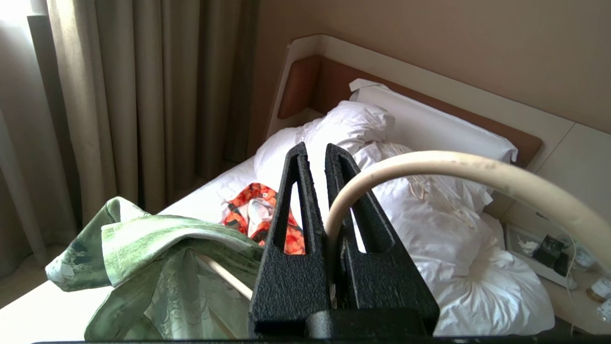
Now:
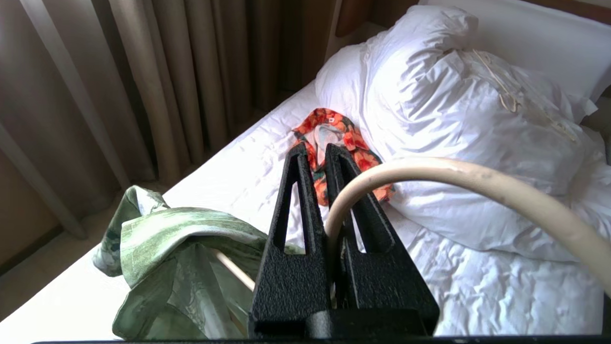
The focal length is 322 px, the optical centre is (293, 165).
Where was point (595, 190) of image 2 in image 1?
[492, 272]
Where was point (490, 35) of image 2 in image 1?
[406, 131]
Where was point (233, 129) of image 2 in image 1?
[172, 195]
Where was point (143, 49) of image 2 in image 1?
[86, 111]
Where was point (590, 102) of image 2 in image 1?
[486, 194]
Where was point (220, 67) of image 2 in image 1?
[165, 135]
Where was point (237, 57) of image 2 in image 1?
[183, 127]
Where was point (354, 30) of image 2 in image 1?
[295, 114]
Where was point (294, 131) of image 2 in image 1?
[229, 203]
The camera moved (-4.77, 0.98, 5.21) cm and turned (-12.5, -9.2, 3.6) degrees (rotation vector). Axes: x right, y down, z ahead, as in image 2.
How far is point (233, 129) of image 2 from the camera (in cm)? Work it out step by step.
In image 1: (172, 195)
Lens distortion: small
With the camera's turn undone = (172, 195) rotated by (12.5, 9.2, -3.6) degrees = (228, 130)
Disparity in x = 228 - 233 = -5 px, too small to triangulate
Estimated depth ~ 204.5 cm
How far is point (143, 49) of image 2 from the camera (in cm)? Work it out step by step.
In image 1: (86, 111)
Lens distortion: small
With the camera's turn undone = (86, 111) rotated by (12.5, 9.2, -3.6) degrees = (139, 54)
Disparity in y = 54 - 49 = 5 px, too small to triangulate
Estimated depth ~ 141.8 cm
